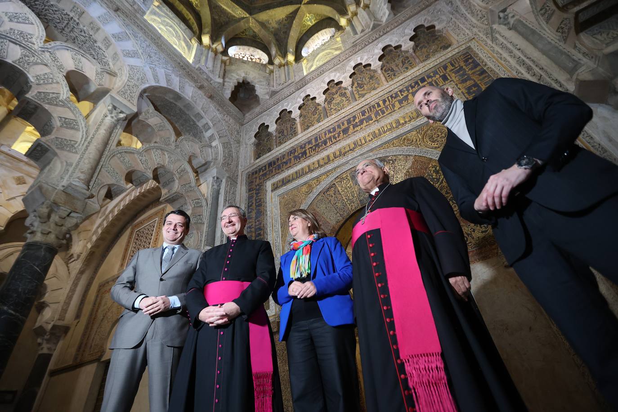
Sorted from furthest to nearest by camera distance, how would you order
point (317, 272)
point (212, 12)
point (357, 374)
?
point (212, 12) → point (317, 272) → point (357, 374)

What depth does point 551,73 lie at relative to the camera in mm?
2982

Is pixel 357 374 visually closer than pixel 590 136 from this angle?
Yes

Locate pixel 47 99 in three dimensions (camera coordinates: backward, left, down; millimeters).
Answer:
(-3508, 3085, -1257)

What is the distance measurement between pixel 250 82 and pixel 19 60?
4047 mm

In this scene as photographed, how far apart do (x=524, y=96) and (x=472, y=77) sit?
2.71 m

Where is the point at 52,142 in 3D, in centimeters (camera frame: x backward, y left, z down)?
(-343, 296, -73)

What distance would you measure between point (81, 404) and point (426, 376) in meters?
7.34

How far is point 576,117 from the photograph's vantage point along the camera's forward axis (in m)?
1.13

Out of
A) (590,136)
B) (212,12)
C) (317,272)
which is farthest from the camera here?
(212,12)

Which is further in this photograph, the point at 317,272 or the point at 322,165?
the point at 322,165

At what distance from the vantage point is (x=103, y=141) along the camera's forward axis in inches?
151

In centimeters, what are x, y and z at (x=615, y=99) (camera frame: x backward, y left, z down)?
(-241, -250, -87)

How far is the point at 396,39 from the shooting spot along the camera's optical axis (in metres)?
4.92

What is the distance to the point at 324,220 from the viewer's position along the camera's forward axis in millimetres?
3912

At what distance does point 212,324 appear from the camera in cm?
161

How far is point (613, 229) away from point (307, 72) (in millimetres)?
6481

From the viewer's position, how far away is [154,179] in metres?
4.77

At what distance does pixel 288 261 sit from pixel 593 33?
122 inches

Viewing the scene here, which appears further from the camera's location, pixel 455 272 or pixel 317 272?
pixel 317 272

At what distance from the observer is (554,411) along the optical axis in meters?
2.02

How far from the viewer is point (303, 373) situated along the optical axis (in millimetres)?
1575

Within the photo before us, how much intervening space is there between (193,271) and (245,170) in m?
3.62
